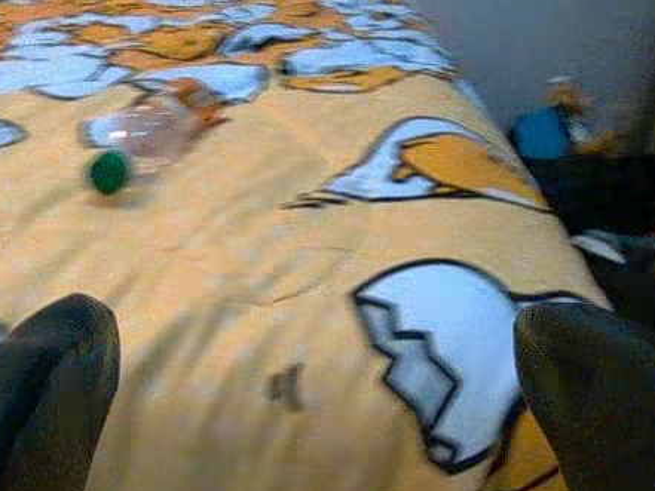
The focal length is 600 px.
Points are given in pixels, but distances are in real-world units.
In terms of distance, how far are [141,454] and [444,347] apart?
0.175m

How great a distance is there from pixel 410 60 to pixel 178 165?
38.7 centimetres

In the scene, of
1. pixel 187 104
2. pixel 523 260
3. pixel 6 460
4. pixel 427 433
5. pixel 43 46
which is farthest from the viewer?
pixel 43 46

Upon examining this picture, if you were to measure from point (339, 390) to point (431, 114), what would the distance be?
0.323m

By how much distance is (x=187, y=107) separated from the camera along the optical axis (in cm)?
50.6

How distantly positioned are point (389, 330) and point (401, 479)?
0.080 m

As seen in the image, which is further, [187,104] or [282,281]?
[187,104]

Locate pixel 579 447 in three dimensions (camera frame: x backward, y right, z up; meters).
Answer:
(-0.090, 0.036, -0.029)

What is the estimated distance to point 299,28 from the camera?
2.907ft

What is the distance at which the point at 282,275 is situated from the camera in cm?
35.9

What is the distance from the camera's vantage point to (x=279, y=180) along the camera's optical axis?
0.446 meters

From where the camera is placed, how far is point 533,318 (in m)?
0.103

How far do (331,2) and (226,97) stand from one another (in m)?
0.532

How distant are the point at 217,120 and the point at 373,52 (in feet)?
0.926

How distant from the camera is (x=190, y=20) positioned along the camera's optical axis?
1.020 m

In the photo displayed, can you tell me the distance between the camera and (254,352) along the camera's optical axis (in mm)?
328

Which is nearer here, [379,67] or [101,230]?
[101,230]

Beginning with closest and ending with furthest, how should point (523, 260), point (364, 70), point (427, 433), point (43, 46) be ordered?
point (427, 433), point (523, 260), point (364, 70), point (43, 46)

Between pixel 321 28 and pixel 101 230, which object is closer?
pixel 101 230

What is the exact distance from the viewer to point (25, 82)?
66.3 cm

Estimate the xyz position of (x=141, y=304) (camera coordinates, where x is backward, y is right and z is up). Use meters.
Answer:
(-0.343, -0.109, -0.035)

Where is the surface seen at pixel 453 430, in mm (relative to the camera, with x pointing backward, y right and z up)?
(-320, 65, -97)

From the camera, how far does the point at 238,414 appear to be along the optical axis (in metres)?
0.320
